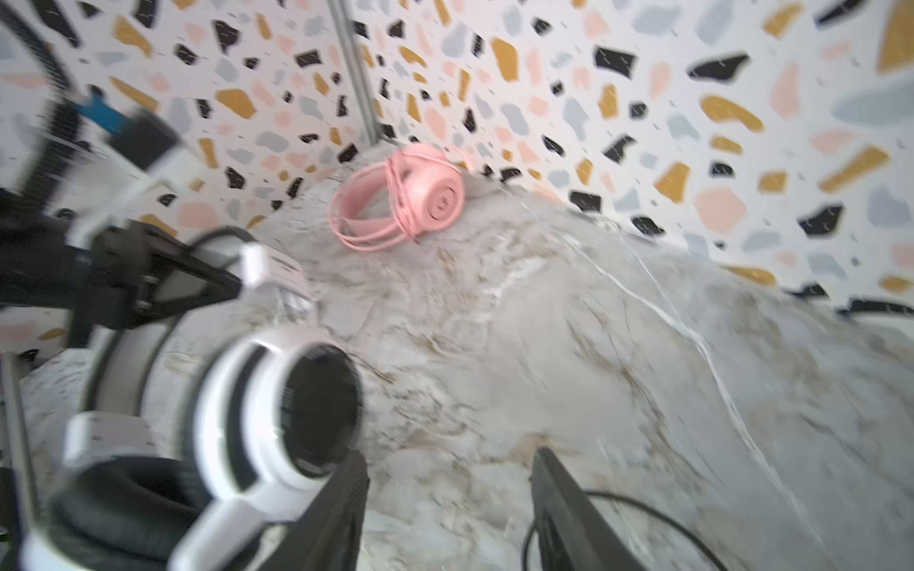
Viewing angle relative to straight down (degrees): 40
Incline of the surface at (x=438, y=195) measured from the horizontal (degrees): 89
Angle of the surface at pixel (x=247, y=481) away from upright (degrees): 39
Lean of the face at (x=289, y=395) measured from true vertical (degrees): 21
